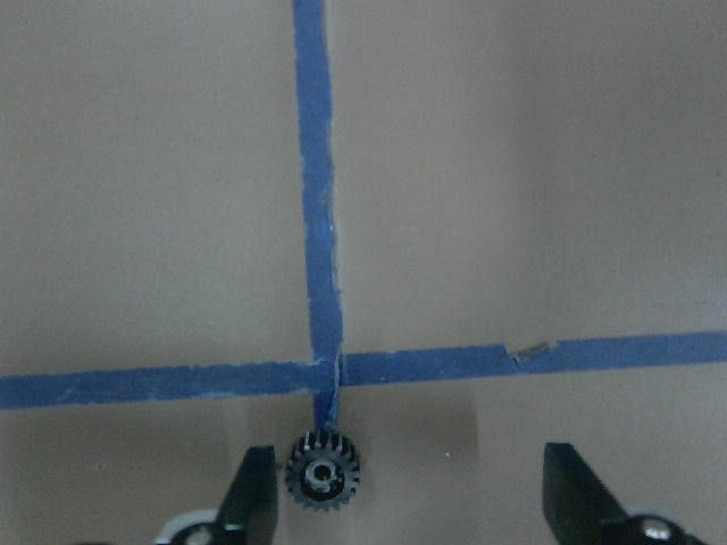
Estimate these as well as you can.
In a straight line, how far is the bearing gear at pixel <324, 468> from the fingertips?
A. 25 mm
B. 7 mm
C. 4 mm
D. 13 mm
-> A. 25 mm
